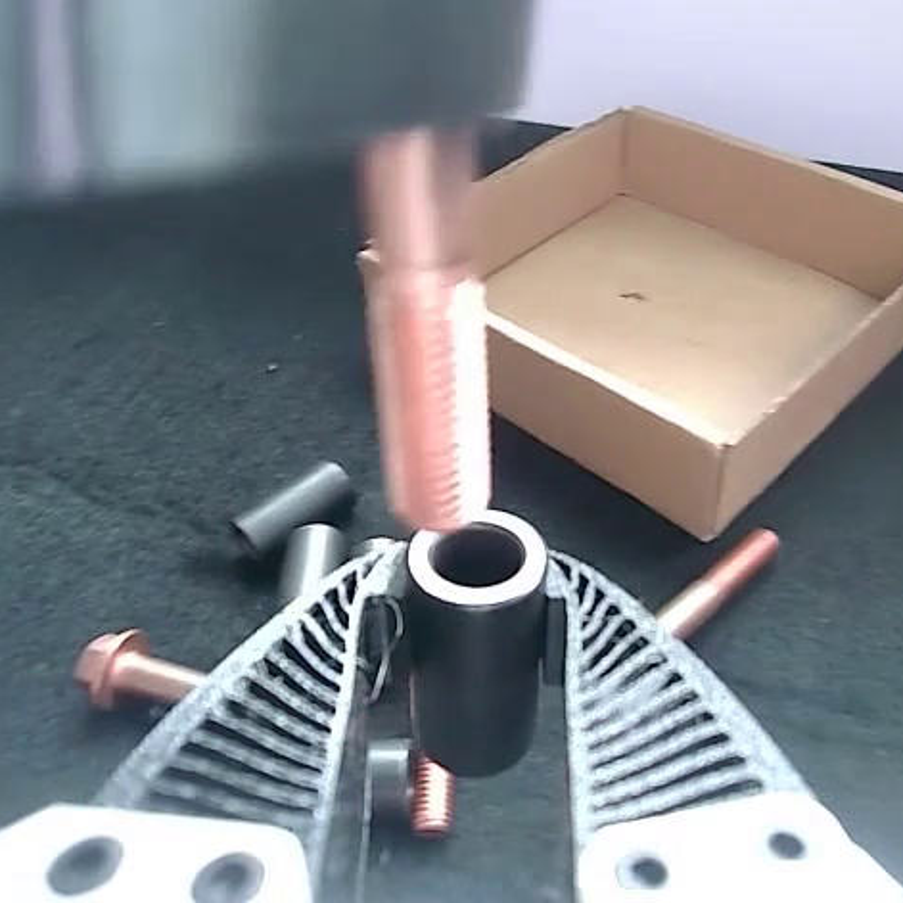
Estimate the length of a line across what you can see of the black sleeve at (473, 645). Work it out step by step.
Physical span ≈ 2.1 cm
Edges: (409, 645), (547, 645)
Span in pixels = 547 − 409 = 138 px
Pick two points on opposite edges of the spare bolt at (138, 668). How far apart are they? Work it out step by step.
Physical span ≈ 1.7 cm
Edges: (135, 629), (141, 696)
Span in pixels = √((141 − 135)² + (696 − 629)²) = 67 px
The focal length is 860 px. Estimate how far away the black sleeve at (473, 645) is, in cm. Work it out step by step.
Depth = focal length × physical span / span in pixels = 860 × 2.1 / 138 = 13.1 cm
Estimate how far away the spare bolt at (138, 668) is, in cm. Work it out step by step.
Depth = focal length × physical span / span in pixels = 860 × 1.7 / 67 = 21.8 cm
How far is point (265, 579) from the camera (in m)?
0.256
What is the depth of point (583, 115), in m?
0.479
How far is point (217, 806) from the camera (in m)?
0.087
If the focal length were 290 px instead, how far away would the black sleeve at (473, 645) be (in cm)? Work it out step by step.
Depth = focal length × physical span / span in pixels = 290 × 2.1 / 138 = 4.4 cm
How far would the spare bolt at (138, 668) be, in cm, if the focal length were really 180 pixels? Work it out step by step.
Depth = focal length × physical span / span in pixels = 180 × 1.7 / 67 = 4.6 cm
